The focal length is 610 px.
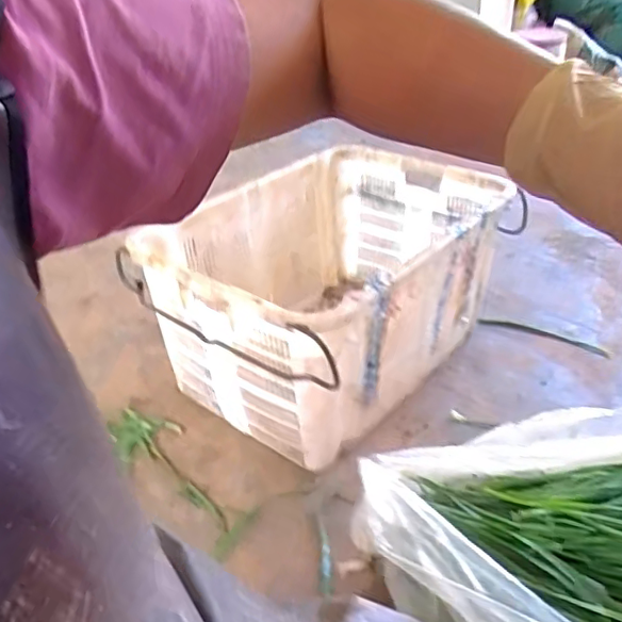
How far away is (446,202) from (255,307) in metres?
0.504

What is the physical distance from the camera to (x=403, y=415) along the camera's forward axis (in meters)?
1.115

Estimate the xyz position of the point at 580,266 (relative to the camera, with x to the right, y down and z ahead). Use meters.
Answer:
(0.631, -0.103, 1.419)

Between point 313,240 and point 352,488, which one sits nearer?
point 352,488

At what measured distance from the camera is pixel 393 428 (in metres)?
1.093

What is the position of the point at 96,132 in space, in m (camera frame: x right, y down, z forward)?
(-0.091, -0.075, 0.257)

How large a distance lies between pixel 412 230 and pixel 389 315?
0.394 m

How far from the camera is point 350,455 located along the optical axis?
1036 mm

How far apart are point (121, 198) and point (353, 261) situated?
112.5 cm

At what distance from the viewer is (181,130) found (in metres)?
0.285

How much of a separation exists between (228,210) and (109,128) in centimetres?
90.0

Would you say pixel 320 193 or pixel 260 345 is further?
pixel 320 193

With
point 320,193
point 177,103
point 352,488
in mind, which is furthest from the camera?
point 320,193

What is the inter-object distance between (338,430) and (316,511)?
0.432 ft

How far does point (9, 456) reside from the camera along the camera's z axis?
19.0 cm

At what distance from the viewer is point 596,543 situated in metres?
0.622

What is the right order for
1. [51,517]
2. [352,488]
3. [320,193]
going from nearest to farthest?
[51,517] < [352,488] < [320,193]

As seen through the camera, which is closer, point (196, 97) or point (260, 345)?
point (196, 97)

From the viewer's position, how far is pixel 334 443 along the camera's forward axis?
1.016m

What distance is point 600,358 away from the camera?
119.5 centimetres

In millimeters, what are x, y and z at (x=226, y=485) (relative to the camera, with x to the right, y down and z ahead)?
(-140, 289, 1007)

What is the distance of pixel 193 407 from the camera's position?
1.155m

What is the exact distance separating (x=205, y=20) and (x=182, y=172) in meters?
0.070
